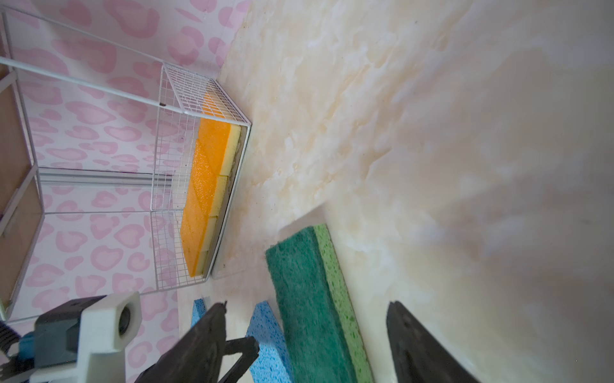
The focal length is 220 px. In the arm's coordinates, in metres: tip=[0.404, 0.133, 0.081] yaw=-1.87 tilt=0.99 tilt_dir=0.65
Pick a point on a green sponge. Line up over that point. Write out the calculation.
Green sponge: at (320, 358)
Going straight down, the gripper lands at: (387, 278)
Gap right in the picture ≈ -0.040 m
Gap up in the picture ≈ -0.060 m
Picture right, in the arm's axes = (cos(yaw), sin(yaw)) = (cos(-1.87), sin(-1.87)) = (-0.295, -0.956)
Picture up, in the arm's axes = (-sin(yaw), cos(yaw)) = (0.956, -0.295)
Move = gap right × picture right + gap up × picture up = -0.040 × (-0.295, -0.956) + (-0.060) × (0.956, -0.295) = (-0.046, 0.056) m
Target = tip + move = (0.404, 0.133) + (-0.046, 0.056) = (0.358, 0.189) m
Distance to move = √((-0.046)² + 0.056²) = 0.072 m
Lined up to begin with (within 0.02 m)? 0.072 ≥ 0.02, so no
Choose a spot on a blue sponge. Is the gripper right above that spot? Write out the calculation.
Blue sponge: at (271, 369)
Going straight down, the gripper lands at: (387, 278)
Gap right in the picture ≈ -0.119 m
Gap up in the picture ≈ -0.111 m
Picture right, in the arm's axes = (cos(yaw), sin(yaw)) = (cos(-1.87), sin(-1.87)) = (-0.295, -0.956)
Picture up, in the arm's axes = (-sin(yaw), cos(yaw)) = (0.956, -0.295)
Move = gap right × picture right + gap up × picture up = -0.119 × (-0.295, -0.956) + (-0.111) × (0.956, -0.295) = (-0.071, 0.147) m
Target = tip + move = (0.404, 0.133) + (-0.071, 0.147) = (0.333, 0.280) m
Distance to move = √((-0.071)² + 0.147²) = 0.163 m
Lined up (within 0.02 m)? 0.163 ≥ 0.02, so no
